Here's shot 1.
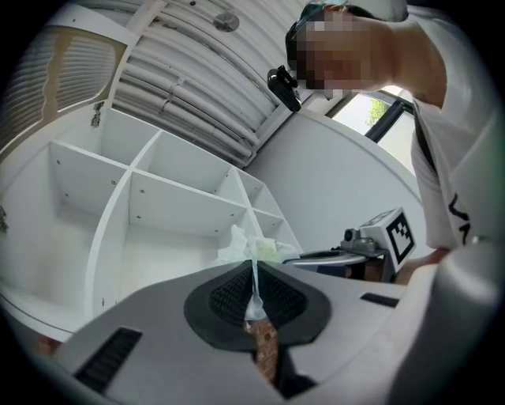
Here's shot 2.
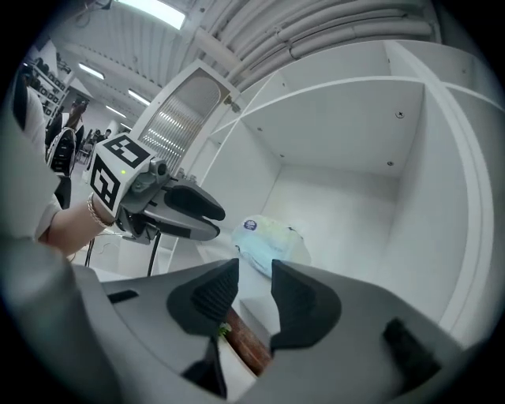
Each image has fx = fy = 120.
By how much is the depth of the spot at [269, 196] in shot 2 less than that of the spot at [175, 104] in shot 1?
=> 0.312 metres
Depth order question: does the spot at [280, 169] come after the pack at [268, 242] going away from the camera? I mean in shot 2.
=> yes
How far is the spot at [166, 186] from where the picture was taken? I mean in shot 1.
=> 0.280 metres
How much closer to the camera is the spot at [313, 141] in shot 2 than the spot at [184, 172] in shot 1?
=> 0.318 metres
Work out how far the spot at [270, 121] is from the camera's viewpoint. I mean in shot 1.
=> 1.366 metres
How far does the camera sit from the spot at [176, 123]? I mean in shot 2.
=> 0.413 metres
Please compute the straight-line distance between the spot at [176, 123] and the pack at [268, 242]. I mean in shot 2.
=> 0.589 metres
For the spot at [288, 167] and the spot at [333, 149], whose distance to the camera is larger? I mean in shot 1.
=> the spot at [288, 167]
